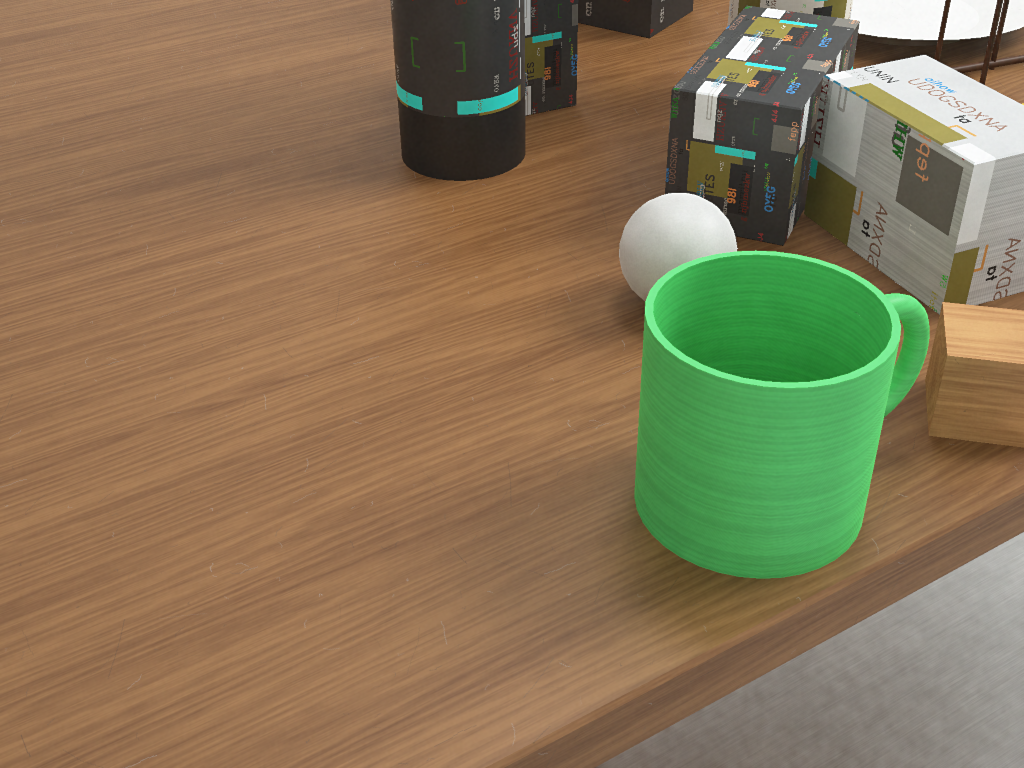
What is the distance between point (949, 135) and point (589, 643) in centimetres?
30.8

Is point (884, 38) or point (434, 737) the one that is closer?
point (434, 737)

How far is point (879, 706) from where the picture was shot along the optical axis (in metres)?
1.243

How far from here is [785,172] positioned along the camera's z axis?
0.636 meters

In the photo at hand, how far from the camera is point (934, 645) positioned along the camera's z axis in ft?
4.289

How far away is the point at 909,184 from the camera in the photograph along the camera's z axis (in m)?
0.599

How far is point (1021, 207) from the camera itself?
58.4cm

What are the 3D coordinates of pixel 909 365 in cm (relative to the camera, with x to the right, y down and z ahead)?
(16.0, -0.7, 49.7)

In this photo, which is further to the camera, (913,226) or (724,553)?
(913,226)

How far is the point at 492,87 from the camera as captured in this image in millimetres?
699

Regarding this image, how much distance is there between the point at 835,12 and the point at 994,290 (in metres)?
0.234

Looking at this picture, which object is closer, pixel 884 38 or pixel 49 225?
pixel 49 225

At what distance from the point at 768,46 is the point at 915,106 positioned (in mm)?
107

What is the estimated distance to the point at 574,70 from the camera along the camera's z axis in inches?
31.40

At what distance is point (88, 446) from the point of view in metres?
0.530

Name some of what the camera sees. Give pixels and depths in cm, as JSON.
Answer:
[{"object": "mug", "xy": [764, 441], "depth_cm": 42.3}]

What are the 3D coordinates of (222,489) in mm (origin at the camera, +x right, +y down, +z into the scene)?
(-118, 43, 506)

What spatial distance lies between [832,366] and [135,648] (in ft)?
0.932
